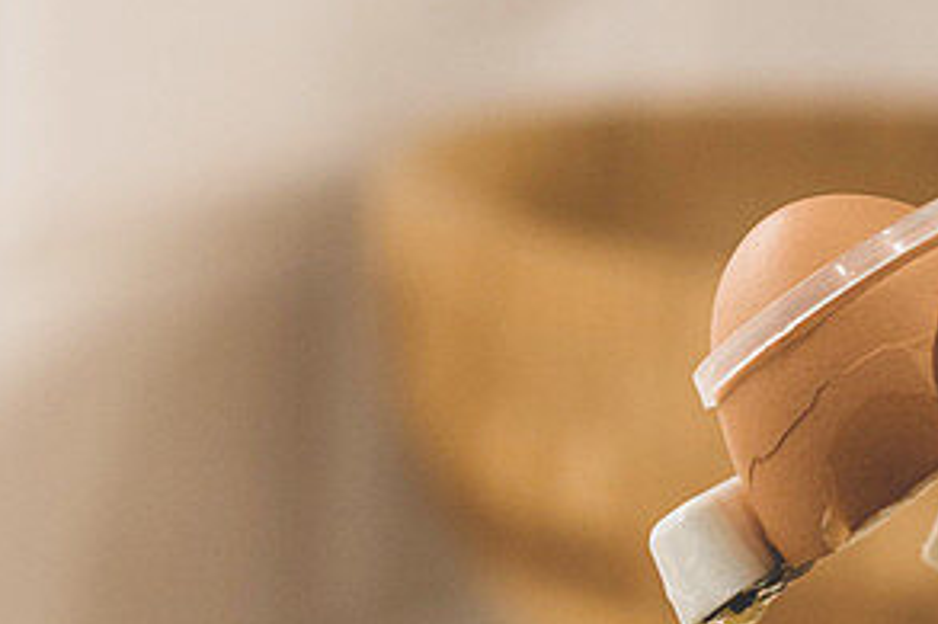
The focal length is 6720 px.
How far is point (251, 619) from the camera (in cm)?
147.8
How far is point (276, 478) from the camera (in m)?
1.471
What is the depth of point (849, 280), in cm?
74.7
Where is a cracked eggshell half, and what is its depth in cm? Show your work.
Position in the image: (840, 363)
Edge pixels: (795, 568), (878, 196)
Apparent span = sqrt((878 - 795)^2 + (568 - 196)^2) = 381 px
Actual span: about 4.2 cm
Depth = focal length * actual span / apparent span = 6720 * 4.2 / 381 = 74.1 cm
